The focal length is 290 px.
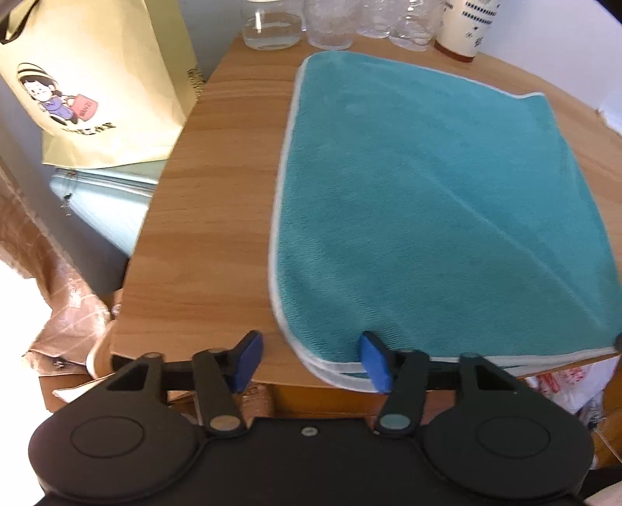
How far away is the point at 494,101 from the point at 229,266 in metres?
0.362

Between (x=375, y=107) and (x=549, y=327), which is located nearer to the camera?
(x=549, y=327)

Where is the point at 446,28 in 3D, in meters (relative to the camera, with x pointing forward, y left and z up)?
(0.299, -0.197, 0.341)

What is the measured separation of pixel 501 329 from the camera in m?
0.170

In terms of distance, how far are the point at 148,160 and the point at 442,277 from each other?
0.388 meters

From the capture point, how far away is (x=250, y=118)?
0.249 metres

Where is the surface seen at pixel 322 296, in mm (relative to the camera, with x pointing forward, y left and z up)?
(176, -6, -23)

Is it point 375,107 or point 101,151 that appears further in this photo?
point 101,151

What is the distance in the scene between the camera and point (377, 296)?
17.8cm

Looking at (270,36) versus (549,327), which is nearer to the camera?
(549,327)

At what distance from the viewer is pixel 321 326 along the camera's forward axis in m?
0.167

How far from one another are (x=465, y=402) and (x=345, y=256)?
13.4cm

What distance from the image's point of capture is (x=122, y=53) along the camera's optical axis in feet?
0.644

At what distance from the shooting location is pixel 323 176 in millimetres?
213

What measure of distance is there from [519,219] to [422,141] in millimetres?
112

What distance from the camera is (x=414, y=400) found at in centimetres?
6.5

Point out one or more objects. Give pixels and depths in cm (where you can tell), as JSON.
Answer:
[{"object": "yellow paper bag", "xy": [97, 89], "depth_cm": 22.4}, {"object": "wooden table", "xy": [210, 218], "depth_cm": 20.5}, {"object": "glass jar", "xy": [270, 29]}]

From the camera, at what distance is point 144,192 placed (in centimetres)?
34.9
